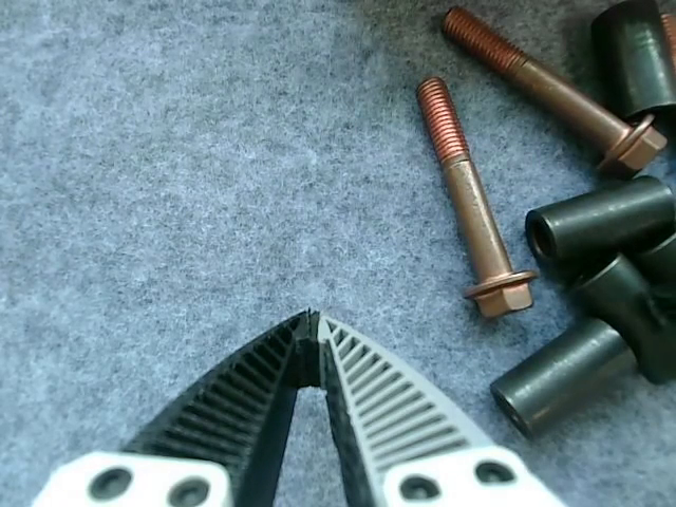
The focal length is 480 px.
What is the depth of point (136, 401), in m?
0.131
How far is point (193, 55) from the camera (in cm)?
14.4
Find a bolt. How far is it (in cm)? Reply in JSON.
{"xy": [474, 222], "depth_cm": 12.8}
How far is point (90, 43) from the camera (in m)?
0.146
